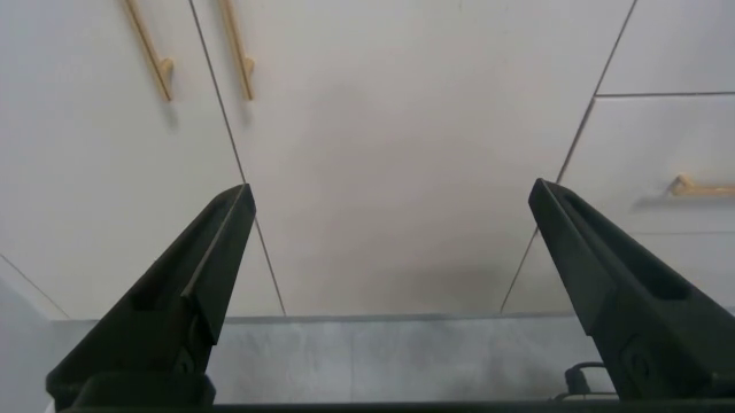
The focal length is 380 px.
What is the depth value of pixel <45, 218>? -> 0.531 m.
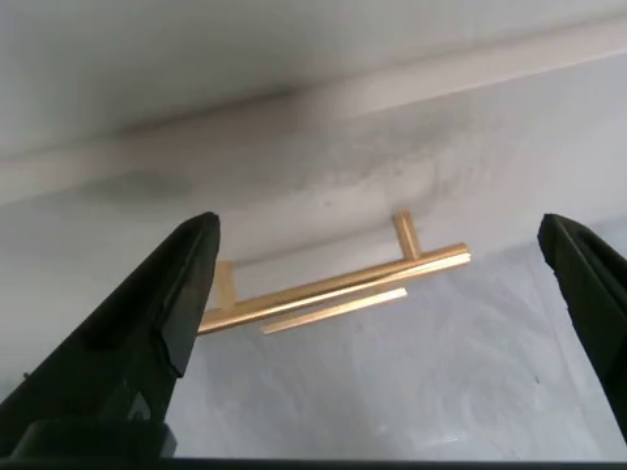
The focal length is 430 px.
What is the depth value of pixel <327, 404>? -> 0.624 m.
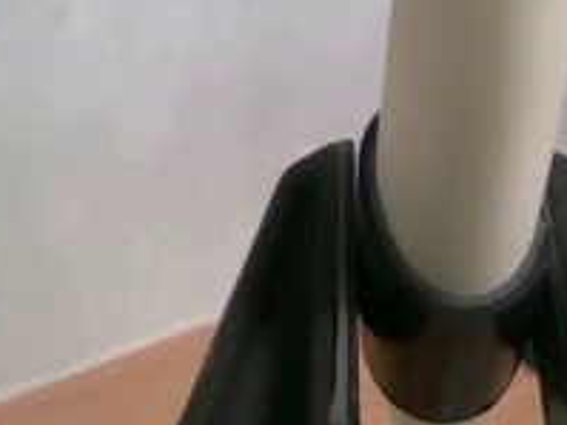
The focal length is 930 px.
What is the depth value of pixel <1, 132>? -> 0.681 m.
